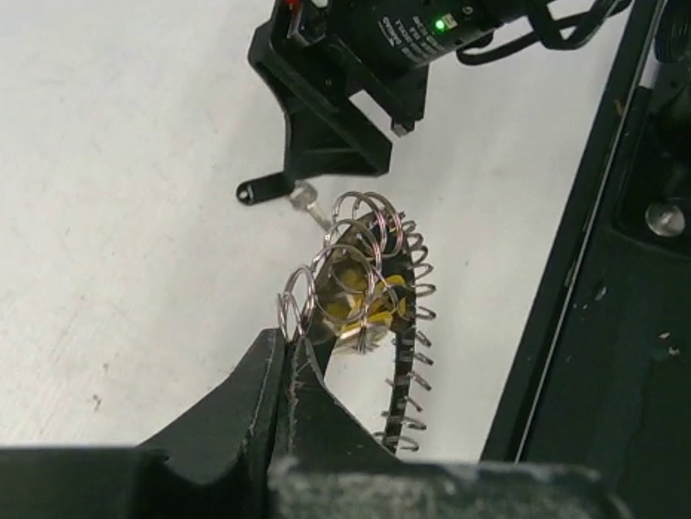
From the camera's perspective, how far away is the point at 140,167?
480 mm

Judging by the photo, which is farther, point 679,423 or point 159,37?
point 159,37

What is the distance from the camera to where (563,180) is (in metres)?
0.493

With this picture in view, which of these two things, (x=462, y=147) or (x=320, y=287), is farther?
(x=462, y=147)

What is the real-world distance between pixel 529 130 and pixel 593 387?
0.218 m

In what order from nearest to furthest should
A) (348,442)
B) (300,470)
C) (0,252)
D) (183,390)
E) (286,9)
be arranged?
1. (300,470)
2. (348,442)
3. (286,9)
4. (183,390)
5. (0,252)

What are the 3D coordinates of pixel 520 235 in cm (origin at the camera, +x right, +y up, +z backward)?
(13.8, 1.8, -47.2)

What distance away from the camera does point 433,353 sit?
43.3 cm

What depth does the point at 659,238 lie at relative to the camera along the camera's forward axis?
0.470m

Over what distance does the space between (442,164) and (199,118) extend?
0.686ft

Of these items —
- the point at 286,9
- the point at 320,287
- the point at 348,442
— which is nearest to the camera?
the point at 348,442

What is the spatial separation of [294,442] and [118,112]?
48.5cm

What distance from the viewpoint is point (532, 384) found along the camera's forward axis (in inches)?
16.93

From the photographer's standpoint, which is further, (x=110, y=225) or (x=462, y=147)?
(x=462, y=147)

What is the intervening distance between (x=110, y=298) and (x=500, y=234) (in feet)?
1.010

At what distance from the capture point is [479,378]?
428mm

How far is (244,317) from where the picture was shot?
43.7cm

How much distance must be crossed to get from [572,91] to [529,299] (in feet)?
0.655

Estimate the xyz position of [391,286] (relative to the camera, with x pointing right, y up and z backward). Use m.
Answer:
(0.014, -0.008, -0.177)

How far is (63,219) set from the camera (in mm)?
460

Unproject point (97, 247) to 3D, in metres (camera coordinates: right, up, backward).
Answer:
(-0.197, 0.010, -0.452)

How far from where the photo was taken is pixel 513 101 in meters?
0.519

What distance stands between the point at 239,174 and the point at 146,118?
0.101 metres
